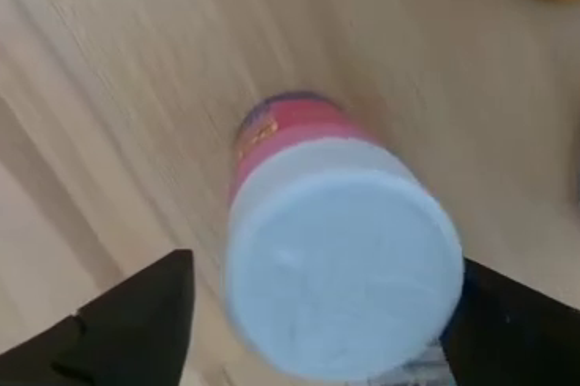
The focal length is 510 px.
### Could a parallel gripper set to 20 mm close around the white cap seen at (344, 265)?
No

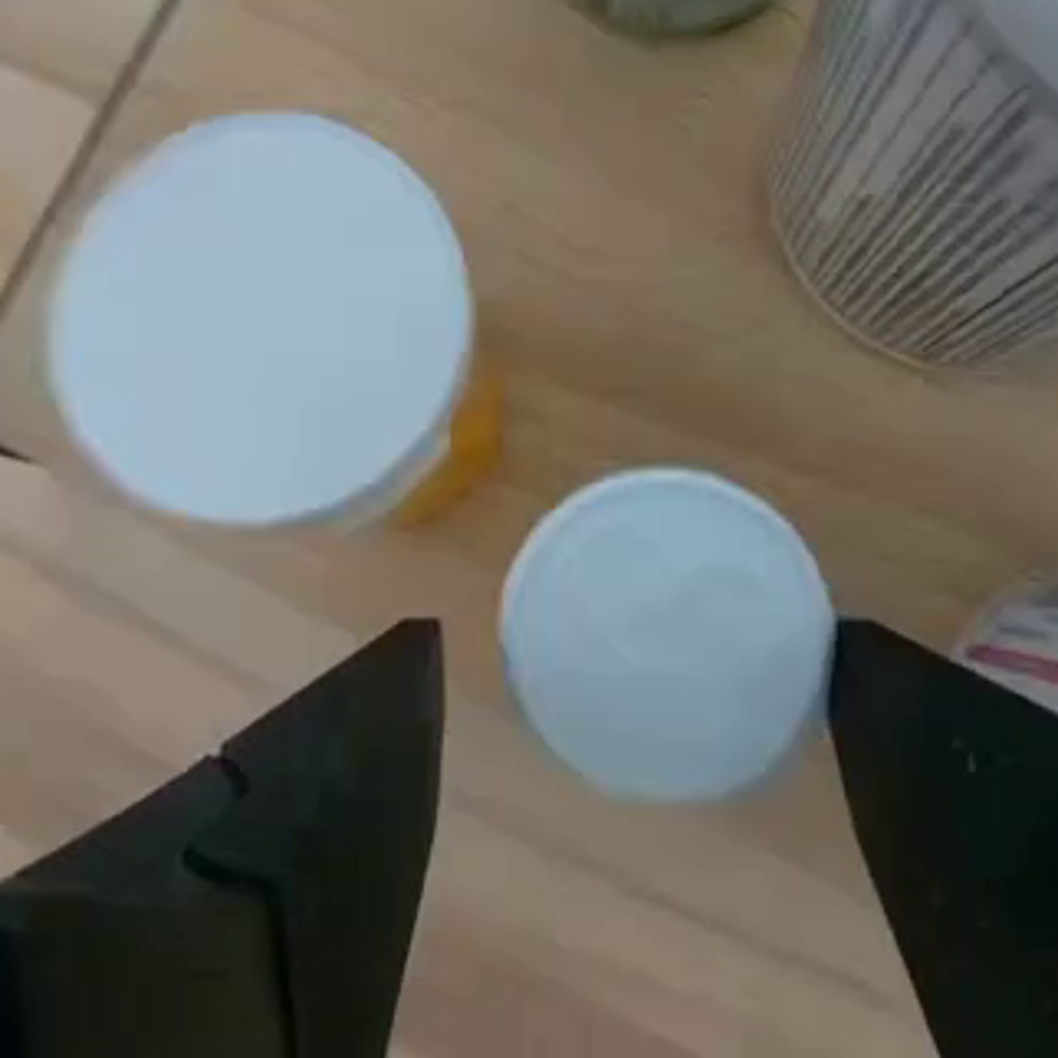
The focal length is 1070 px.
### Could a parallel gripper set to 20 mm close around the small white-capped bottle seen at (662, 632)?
No

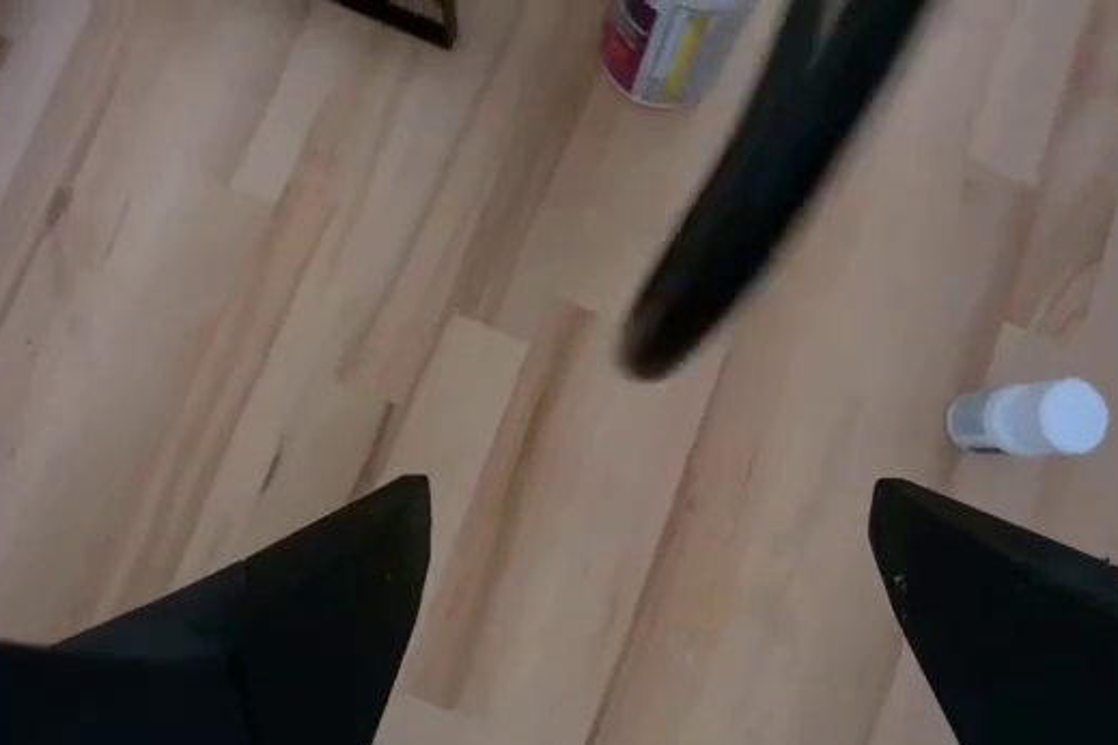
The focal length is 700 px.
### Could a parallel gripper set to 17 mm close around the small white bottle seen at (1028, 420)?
No

